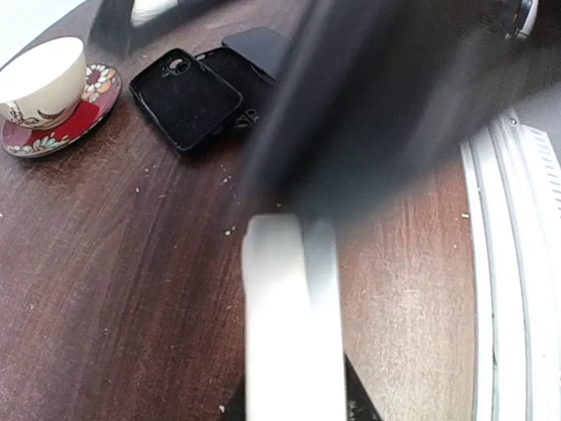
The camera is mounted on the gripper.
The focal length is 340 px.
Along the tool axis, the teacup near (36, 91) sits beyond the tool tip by nineteen centimetres.
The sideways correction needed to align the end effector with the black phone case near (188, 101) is eleven centimetres left.
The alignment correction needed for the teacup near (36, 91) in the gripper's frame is twenty-four centimetres left and seven centimetres up.
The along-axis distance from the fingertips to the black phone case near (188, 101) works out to twenty-five centimetres.
